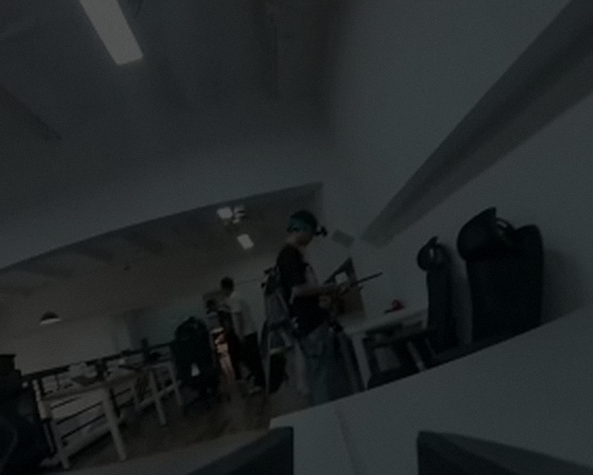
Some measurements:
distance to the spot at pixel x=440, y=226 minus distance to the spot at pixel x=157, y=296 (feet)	-8.6
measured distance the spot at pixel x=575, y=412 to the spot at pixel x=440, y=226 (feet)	4.7
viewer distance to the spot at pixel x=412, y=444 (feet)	1.1
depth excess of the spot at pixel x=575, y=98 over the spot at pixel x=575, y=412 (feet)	1.3
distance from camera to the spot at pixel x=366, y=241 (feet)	9.1
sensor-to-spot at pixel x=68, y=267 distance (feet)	13.9
